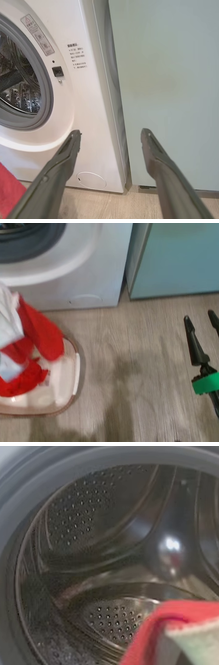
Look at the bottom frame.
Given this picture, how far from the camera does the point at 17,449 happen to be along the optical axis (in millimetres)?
289

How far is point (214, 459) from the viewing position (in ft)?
0.820

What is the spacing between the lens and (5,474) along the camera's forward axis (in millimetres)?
297

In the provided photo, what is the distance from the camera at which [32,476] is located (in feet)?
0.956

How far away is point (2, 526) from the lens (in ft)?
1.006

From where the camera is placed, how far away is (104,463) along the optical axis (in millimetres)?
277
